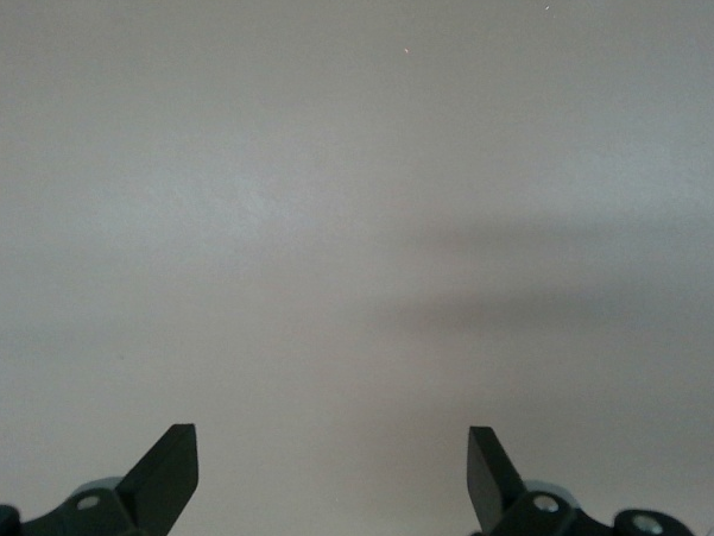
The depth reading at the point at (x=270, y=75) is 0.507 m.
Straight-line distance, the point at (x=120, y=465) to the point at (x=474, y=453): 0.650 m.
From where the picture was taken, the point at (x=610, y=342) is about 0.526 m away.
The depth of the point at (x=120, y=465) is 0.625 m.
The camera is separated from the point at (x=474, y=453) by 0.128 m.
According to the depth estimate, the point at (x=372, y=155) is 0.512 m from the camera.
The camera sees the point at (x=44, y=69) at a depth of 0.520 m.
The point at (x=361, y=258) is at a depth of 0.528 m.
